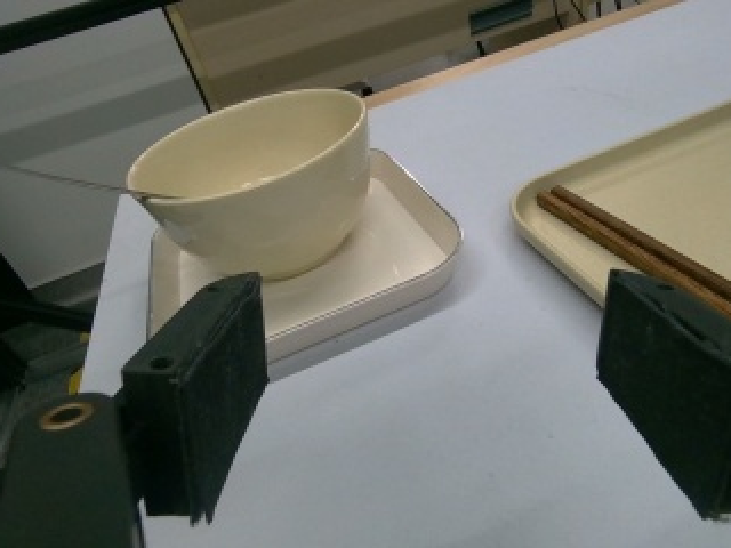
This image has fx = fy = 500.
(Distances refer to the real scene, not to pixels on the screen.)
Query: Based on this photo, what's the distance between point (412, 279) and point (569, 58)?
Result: 12.4 inches
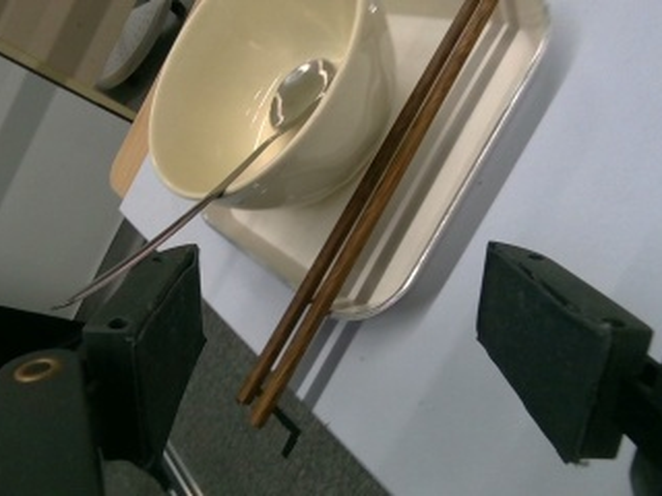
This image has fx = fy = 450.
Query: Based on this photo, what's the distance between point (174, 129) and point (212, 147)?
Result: 0.8 inches
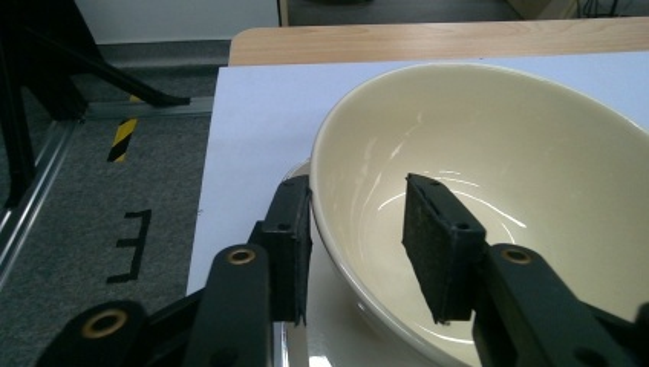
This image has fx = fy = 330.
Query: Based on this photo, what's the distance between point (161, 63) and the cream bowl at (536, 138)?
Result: 54.9 inches
